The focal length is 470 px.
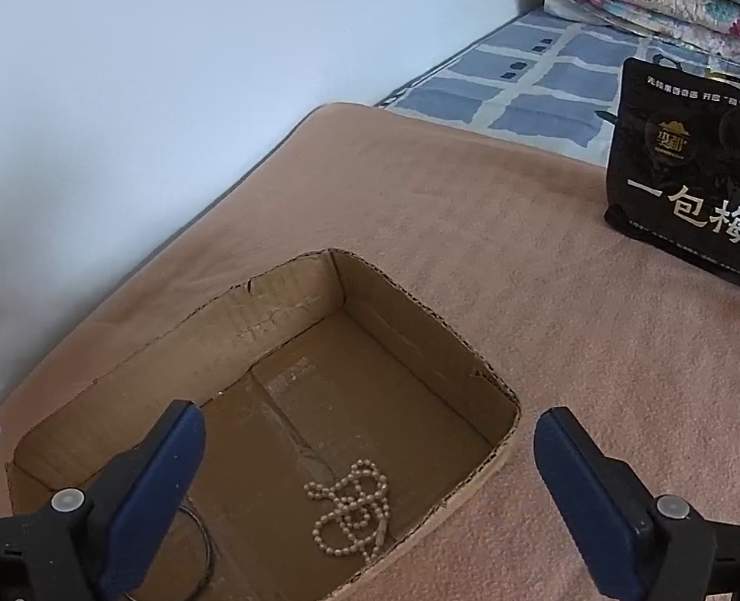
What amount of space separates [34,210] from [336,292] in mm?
267

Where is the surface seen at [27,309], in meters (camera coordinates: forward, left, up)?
(0.342, 0.306, -0.012)

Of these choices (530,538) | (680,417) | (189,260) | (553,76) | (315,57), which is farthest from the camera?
(553,76)

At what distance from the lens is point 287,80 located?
0.486 m

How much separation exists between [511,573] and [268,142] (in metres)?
0.473

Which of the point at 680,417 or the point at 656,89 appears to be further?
the point at 656,89

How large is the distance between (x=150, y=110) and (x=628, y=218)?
433 millimetres

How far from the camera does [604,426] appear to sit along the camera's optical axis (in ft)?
0.839

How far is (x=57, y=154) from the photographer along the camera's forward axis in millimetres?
317

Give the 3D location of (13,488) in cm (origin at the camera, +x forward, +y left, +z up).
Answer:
(20.1, 20.8, -11.4)

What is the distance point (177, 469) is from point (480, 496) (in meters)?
0.192

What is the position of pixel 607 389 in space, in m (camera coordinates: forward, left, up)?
(0.272, -0.152, -0.059)

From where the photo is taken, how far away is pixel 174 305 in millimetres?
373

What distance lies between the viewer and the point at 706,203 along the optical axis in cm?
28.2

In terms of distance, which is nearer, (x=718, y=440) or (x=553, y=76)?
(x=718, y=440)

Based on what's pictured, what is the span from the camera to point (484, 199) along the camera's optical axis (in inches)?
16.13

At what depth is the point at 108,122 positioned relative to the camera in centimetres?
34.3

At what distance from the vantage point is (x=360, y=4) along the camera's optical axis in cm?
51.9

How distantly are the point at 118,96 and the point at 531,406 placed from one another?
15.93 inches

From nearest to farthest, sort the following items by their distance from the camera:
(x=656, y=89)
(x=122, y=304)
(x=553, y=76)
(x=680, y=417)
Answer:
(x=680, y=417) → (x=656, y=89) → (x=122, y=304) → (x=553, y=76)

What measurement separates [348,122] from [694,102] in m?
0.368

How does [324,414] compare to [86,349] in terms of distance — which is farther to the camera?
[86,349]

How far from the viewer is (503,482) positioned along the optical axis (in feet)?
0.805
